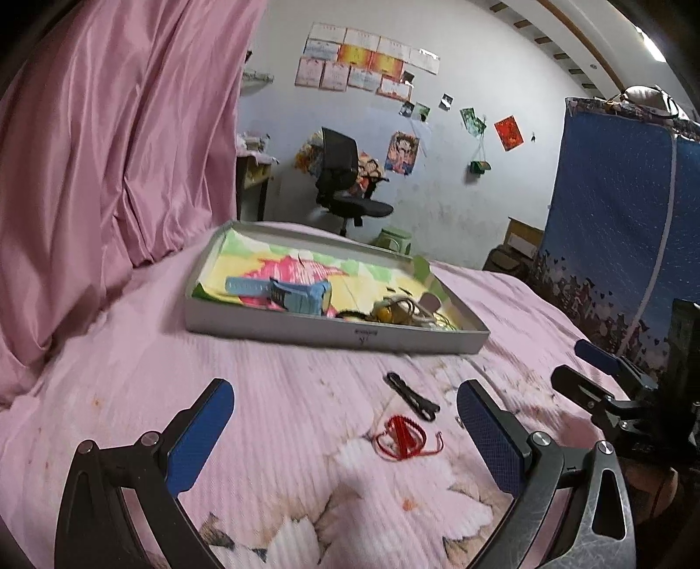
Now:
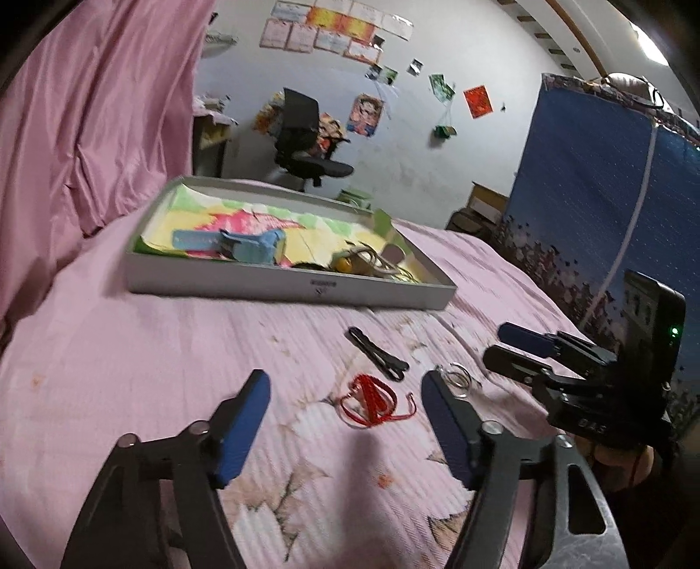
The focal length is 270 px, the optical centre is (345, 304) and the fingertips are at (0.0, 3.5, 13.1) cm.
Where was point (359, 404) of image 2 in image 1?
[392, 441]
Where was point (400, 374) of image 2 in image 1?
[431, 415]
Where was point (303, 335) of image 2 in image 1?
[347, 379]
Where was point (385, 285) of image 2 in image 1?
[422, 333]
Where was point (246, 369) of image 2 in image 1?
[296, 408]
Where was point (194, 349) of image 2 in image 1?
[250, 389]
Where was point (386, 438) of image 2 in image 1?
[414, 470]
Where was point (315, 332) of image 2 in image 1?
[357, 377]
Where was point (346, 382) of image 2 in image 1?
[382, 421]
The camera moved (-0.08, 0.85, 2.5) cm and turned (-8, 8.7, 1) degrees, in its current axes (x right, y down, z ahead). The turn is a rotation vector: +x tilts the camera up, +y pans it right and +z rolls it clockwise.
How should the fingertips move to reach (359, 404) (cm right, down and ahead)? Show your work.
Match in image 1: (392, 441)
Lens distortion: too large to triangulate
Estimated depth ≈ 14.4 cm
Right of the camera ≈ 0.8 cm
Down from the camera ≈ 5.6 cm
From the fingertips = (right, down, depth) − fingertips = (0.8, 5.6, 14.4) − (0.0, 3.5, 13.1) = (0.8, 2.1, 1.3) cm
Would the fingertips close on that exact spot? no
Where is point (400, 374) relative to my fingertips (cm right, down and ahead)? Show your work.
Match in image 1: (431, 415)
Lens distortion: too large to triangulate
Estimated depth ≈ 18.7 cm
Right of the camera ≈ 3.9 cm
Down from the camera ≈ 5.0 cm
From the fingertips = (right, down, depth) − fingertips = (3.9, 5.0, 18.7) − (0.0, 3.5, 13.1) = (3.9, 1.5, 5.6) cm
Would the fingertips close on that exact spot? no
